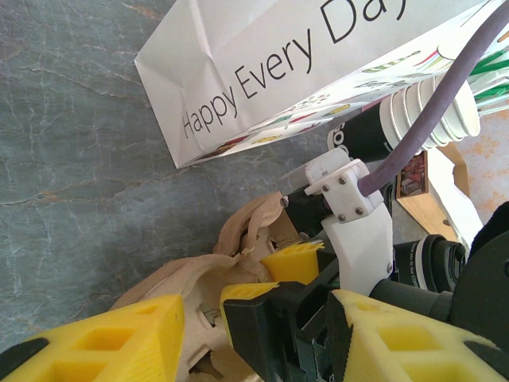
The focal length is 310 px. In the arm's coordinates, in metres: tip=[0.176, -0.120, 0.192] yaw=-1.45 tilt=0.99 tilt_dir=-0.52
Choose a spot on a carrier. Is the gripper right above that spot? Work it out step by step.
Carrier: at (183, 278)
Going straight down, the gripper lands at: (88, 293)
Error right in the picture ≈ 0.035 m
Error up in the picture ≈ 0.010 m
Picture right, in the arm's axes = (cos(yaw), sin(yaw)) = (cos(-1.45), sin(-1.45)) = (0.121, -0.993)
Picture up, in the arm's axes = (-sin(yaw), cos(yaw)) = (0.993, 0.121)
Move = error right * picture right + error up * picture up = 0.035 * (0.121, -0.993) + 0.010 * (0.993, 0.121) = (0.014, -0.034) m
Goal = tip + move = (0.176, -0.120) + (0.014, -0.034) = (0.190, -0.154) m
Distance to move = sqrt(0.014^2 + (-0.034)^2) = 0.037 m
Lined up (within 0.02 m)? 0.037 >= 0.02, so no
